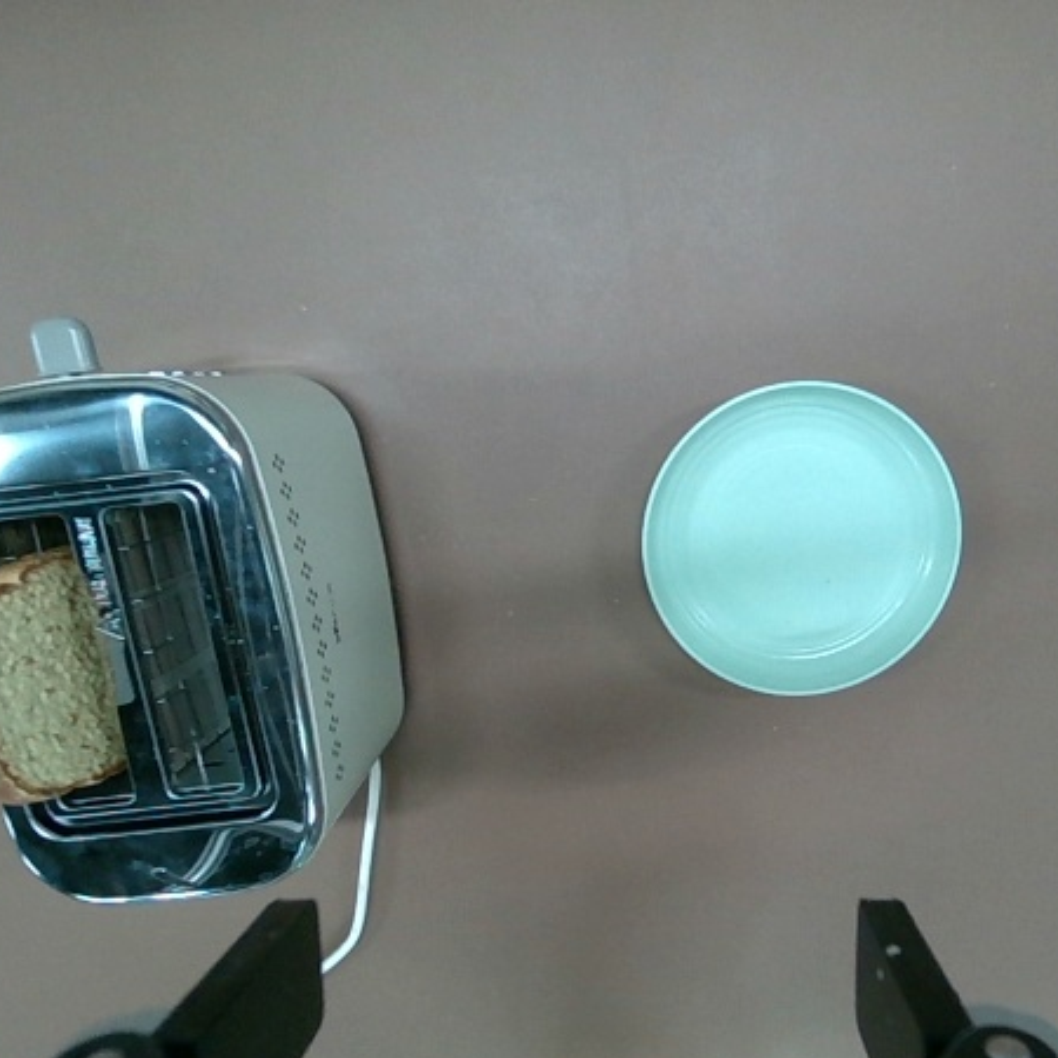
I'm wondering whether the blue plate at (800, 530) is less wide than 30 centimeters. Reply YES or NO.
=> YES
Between the blue plate at (800, 530) and the bread slice at (17, 664), which is nearer the lens?
=> The bread slice
For this image, determine the depth of the toaster.
=> Approximately 40.1 centimeters
